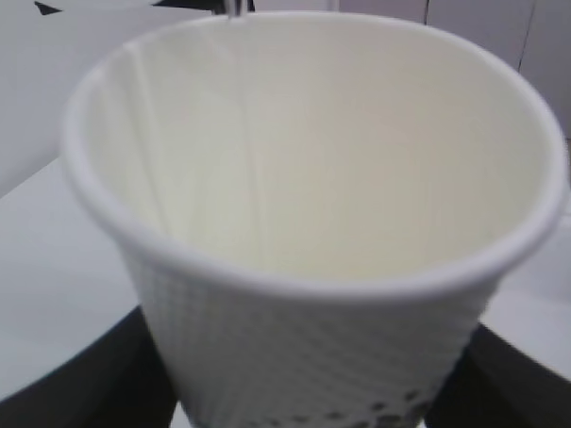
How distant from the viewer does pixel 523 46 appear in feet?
4.628

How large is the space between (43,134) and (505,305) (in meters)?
0.527

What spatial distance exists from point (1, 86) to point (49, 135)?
84mm

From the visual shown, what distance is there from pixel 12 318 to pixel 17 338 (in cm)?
2.5

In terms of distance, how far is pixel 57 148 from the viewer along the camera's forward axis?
1.919 ft

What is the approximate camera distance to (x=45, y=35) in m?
0.533

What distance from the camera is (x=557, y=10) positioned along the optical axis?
1.357 m

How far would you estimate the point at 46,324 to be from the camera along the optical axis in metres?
0.361

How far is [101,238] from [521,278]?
1.211ft

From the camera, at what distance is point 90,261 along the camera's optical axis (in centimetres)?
41.8

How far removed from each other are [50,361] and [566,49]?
5.137 ft

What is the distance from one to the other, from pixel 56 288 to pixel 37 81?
0.275 m

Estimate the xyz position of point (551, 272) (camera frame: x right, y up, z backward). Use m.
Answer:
(0.213, -0.047, -0.375)

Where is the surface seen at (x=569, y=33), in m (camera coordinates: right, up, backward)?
(0.840, 0.535, -1.359)

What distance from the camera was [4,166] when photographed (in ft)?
1.705

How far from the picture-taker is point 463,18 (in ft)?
4.659

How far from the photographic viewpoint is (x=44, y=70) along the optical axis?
21.35 inches

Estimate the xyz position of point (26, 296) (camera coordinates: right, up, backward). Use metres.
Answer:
(-0.211, -0.067, -0.387)
